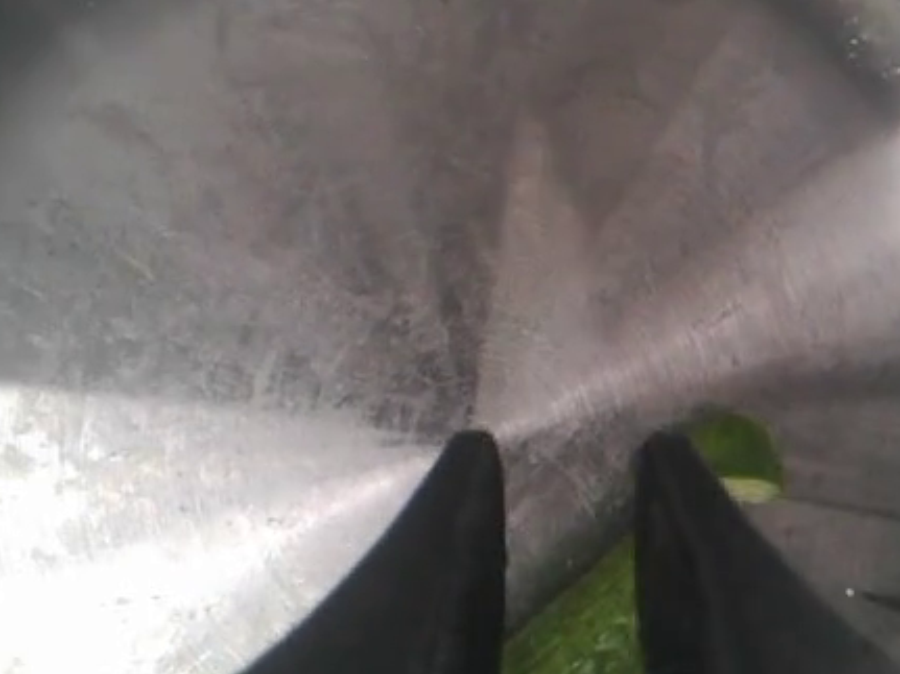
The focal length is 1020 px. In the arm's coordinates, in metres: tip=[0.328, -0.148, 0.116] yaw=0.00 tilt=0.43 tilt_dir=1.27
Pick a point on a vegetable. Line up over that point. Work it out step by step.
Vegetable: at (573, 668)
Where the gripper would land: (505, 413)
Error right in the image ≈ 0.011 m
Error up in the image ≈ -0.044 m
Image right, in the arm's axes = (cos(yaw), sin(yaw)) = (cos(0.00), sin(0.00)) = (1.000, 0.000)
Image up, in the arm's axes = (-sin(yaw), cos(yaw)) = (0.000, 1.000)
Move = error right × image right + error up × image up = 0.011 × (1.000, 0.000) + (-0.044) × (0.000, 1.000) = (0.011, -0.044) m
Goal = tip + move = (0.328, -0.148) + (0.011, -0.044) = (0.339, -0.192) m
Distance to move = √(0.011² + (-0.044)²) = 0.045 m
Already lined up (within 0.02 m)? 0.045 ≥ 0.02, so no
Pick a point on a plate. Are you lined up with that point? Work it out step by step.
Plate: at (207, 92)
Where the gripper would land: (505, 413)
Error right in the image ≈ -0.059 m
Error up in the image ≈ 0.064 m
Image right, in the arm's axes = (cos(yaw), sin(yaw)) = (cos(0.00), sin(0.00)) = (1.000, 0.000)
Image up, in the arm's axes = (-sin(yaw), cos(yaw)) = (0.000, 1.000)
Move = error right × image right + error up × image up = -0.059 × (1.000, 0.000) + 0.064 × (0.000, 1.000) = (-0.059, 0.064) m
Goal = tip + move = (0.328, -0.148) + (-0.059, 0.064) = (0.269, -0.084) m
Distance to move = √((-0.059)² + 0.064²) = 0.087 m
Lined up (within 0.02 m)? 0.087 ≥ 0.02, so no
